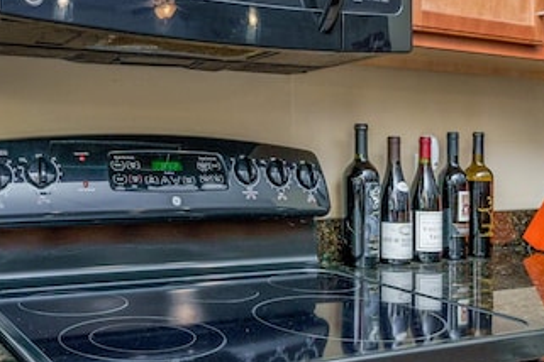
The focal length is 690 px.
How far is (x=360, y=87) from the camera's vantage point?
5.53ft

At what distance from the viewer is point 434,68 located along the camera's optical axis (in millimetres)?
1777

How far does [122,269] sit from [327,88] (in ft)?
2.17

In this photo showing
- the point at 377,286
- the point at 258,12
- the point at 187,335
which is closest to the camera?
the point at 187,335

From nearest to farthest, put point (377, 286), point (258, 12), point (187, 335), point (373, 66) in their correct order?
1. point (187, 335)
2. point (258, 12)
3. point (377, 286)
4. point (373, 66)

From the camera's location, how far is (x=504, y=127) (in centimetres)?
196

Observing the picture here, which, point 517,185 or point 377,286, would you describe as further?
point 517,185

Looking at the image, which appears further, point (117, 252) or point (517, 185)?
point (517, 185)

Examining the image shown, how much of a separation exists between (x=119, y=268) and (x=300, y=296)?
339mm

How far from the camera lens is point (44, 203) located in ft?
3.84

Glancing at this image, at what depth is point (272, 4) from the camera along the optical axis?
3.68 feet

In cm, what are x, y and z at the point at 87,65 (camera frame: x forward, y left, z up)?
(133, 36, 23)

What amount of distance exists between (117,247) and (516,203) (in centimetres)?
118

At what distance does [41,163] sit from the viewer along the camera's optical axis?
120 centimetres

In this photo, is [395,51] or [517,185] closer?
[395,51]

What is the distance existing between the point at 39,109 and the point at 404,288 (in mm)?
762

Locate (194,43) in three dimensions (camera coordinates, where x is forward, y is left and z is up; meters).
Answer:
(1.09, 0.13, 0.22)

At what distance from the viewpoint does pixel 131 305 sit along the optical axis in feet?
3.65

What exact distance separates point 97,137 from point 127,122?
4.5 inches

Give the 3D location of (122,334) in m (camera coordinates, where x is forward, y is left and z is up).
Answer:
(0.93, 0.20, -0.21)

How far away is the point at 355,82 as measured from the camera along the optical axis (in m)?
1.68

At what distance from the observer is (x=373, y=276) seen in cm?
145

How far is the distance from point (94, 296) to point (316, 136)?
68 cm
